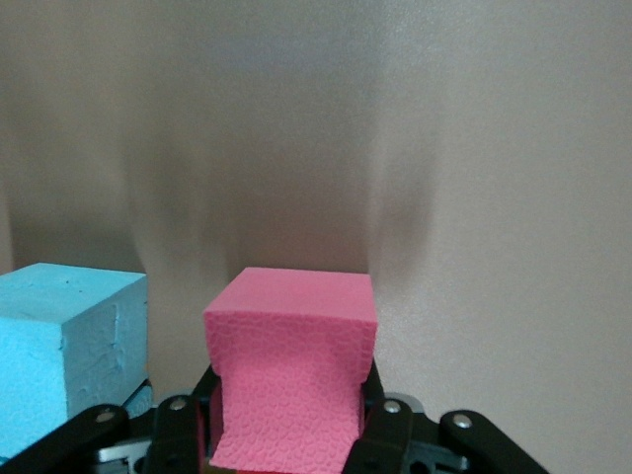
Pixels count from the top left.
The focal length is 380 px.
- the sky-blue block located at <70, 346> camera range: 14.1 cm.
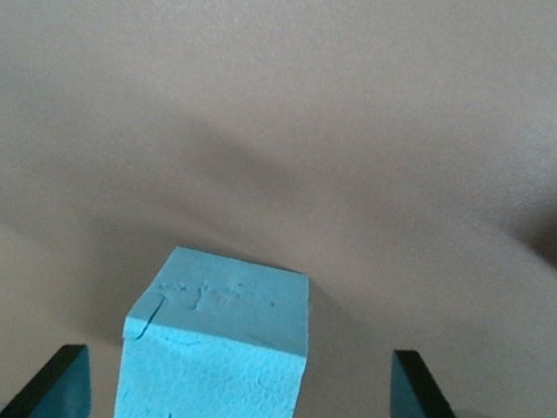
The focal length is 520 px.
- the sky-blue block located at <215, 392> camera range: 17.0 cm.
